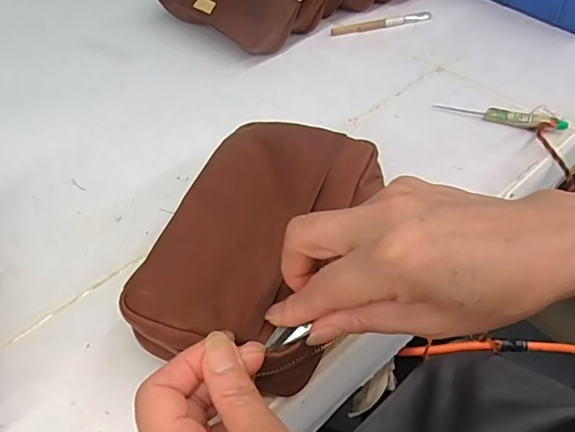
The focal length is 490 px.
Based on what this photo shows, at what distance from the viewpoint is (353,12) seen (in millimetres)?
644

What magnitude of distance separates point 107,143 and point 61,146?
0.044m

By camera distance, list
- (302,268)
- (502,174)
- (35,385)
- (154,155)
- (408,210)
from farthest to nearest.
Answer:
(154,155) > (502,174) > (35,385) > (302,268) > (408,210)

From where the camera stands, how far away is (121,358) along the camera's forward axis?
1.055 ft

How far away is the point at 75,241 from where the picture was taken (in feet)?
1.292

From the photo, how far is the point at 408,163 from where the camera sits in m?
0.437

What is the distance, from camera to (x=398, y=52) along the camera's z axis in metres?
0.563

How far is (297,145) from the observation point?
1.144 feet

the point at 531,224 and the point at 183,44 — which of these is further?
the point at 183,44

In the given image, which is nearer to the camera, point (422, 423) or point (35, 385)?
point (35, 385)

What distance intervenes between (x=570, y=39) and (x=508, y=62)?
0.104 meters

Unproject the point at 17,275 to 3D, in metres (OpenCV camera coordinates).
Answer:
(-0.206, 0.045, 0.371)

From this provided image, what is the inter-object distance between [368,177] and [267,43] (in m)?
0.297

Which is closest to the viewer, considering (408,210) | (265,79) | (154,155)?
(408,210)

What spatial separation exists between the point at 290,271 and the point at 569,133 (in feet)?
1.152

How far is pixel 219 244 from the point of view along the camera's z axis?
0.303 metres

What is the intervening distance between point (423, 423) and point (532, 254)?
0.331 metres

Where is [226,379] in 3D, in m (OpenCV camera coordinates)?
(-0.028, 0.075, 0.223)

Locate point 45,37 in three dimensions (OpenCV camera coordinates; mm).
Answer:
(-321, -237, 646)

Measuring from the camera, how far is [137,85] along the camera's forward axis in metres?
0.550

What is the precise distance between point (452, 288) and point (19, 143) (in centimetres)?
45.5

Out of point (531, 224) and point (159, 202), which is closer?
point (531, 224)

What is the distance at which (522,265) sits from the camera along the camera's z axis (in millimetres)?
202
